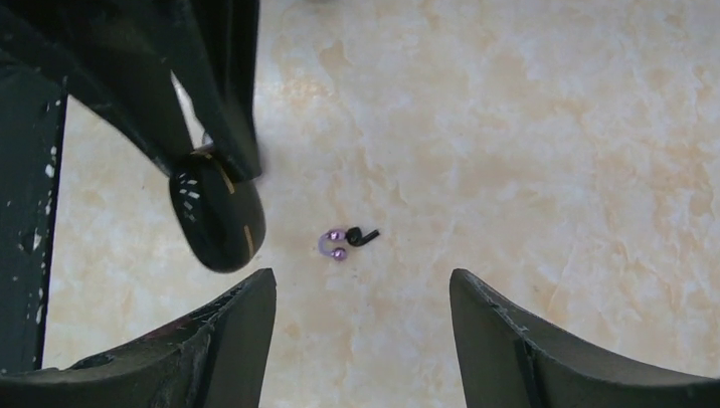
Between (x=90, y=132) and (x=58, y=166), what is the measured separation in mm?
40

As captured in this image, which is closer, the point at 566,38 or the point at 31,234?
the point at 31,234

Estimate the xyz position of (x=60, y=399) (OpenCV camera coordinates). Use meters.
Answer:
(-0.032, 0.021, 0.046)

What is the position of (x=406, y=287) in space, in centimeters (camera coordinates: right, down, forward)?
(4.3, 7.8, 39.8)

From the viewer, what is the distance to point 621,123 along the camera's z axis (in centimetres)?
44.1

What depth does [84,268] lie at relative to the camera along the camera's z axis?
383 millimetres

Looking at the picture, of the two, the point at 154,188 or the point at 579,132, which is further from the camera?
the point at 579,132

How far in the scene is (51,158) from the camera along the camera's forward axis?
1.299ft

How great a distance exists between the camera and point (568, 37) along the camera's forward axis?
1.488 feet

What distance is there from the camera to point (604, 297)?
409 millimetres

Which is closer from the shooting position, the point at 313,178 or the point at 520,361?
the point at 520,361

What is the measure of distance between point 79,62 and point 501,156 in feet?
1.195

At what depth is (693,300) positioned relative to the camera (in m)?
0.415

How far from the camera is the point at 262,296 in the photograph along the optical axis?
129 mm

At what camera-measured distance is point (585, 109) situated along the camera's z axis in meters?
0.441

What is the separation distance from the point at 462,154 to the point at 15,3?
14.04 inches

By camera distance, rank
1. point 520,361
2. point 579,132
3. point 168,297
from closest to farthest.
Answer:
point 520,361 → point 168,297 → point 579,132

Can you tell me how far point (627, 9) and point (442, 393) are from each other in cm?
44.6

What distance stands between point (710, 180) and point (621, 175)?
100 mm

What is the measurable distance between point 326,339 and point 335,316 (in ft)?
0.071

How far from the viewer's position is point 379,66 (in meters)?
0.433

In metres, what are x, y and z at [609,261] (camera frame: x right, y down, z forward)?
(0.246, 0.057, 0.416)

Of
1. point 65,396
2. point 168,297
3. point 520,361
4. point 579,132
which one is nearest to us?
point 65,396
